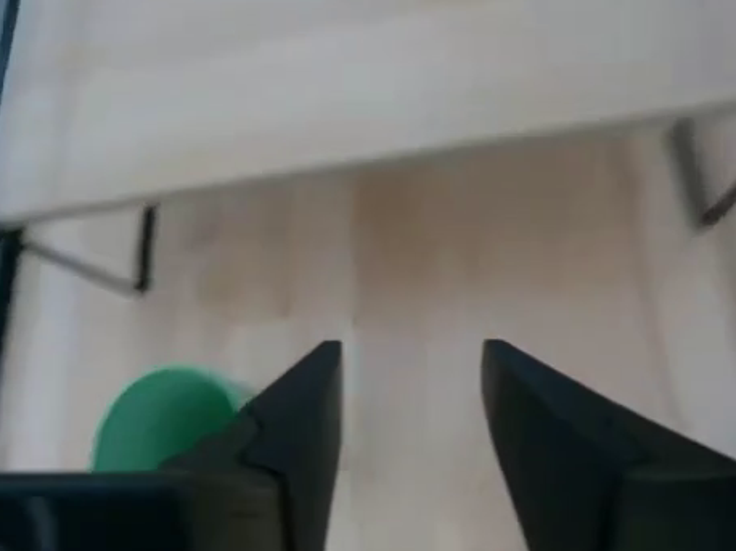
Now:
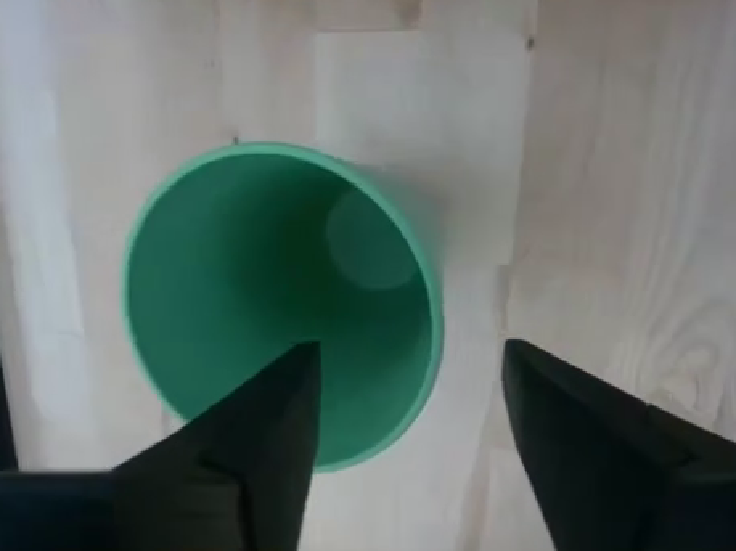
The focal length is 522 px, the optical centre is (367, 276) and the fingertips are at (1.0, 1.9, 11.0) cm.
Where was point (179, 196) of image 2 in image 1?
[133, 396]
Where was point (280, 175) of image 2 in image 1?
[190, 391]
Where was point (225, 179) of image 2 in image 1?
[160, 389]
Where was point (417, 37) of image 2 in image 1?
[290, 322]
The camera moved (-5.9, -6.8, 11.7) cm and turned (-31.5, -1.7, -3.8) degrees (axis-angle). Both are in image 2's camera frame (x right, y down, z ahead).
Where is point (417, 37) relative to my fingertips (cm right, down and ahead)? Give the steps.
Same point in image 1: (290, 322)
Lens distortion: small
Corrected for the turn = (290, 322) rotated by (31.5, 1.7, 3.8) degrees = (305, 11)
Shift in x = 305 - 417 = -112 px
Pixels from centre = 305 - 367 = -62 px
Depth = (focal length * move right - pixels from centre * move ahead) / shift = (522 * (-5.9) - (-62) * 11.7) / (-112) = (-3079.8 - (-725.4)) / (-112) = -2354.4 / (-112) = 21.0 cm
Right of the camera = (x - centre x) * depth / focal length = (417 - 367) * 21.0 / 522 = 2.0 cm
Down from the camera = (y - centre y) * depth / focal length = (37 - 276) * 21.0 / 522 = -9.6 cm
From the fingertips = (right, down, depth) - fingertips = (2.0, -9.6, 21.0) - (1.0, 1.9, 11.0) = (1.0, -11.5, 10.0) cm
Would the fingertips close on that exact spot? no
